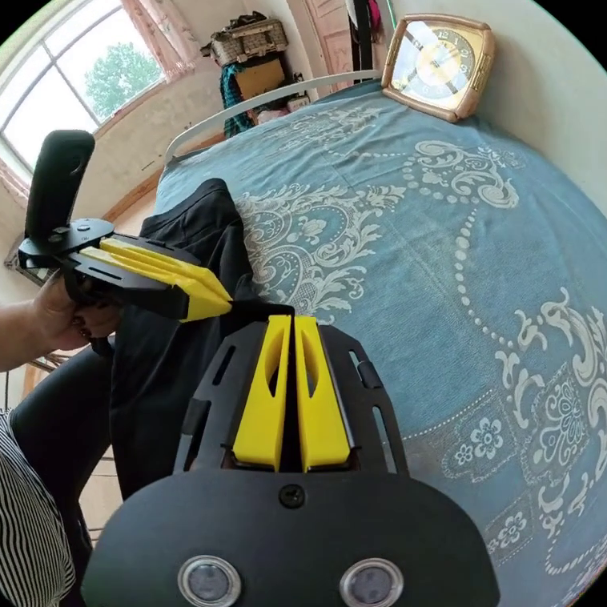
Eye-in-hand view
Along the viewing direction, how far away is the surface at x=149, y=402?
23.6 cm
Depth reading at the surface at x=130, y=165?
207.0 cm
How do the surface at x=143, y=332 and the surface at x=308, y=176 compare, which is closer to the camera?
the surface at x=143, y=332
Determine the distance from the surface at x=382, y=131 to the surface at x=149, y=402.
71.0 cm
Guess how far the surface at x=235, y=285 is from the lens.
27.3 cm
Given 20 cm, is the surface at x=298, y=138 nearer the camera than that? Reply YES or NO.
NO
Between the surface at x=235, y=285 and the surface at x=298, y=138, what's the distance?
49.7 cm
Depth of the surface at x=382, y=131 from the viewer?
44.6 cm
